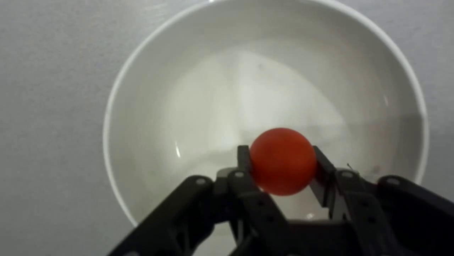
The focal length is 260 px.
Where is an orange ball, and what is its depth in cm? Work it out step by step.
Location: (283, 161)
Opposite edges: (281, 127), (286, 195)
Apparent span = sqrt((286 - 281)^2 + (195 - 127)^2) = 68 px
Real span ≈ 4.0 cm
Distance = focal length * real span / apparent span = 260 * 4.0 / 68 = 15.3 cm
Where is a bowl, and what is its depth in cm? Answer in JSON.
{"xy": [198, 103], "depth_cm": 20.1}
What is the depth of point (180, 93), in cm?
19.3
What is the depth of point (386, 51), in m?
0.13
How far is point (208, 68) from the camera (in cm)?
19.0
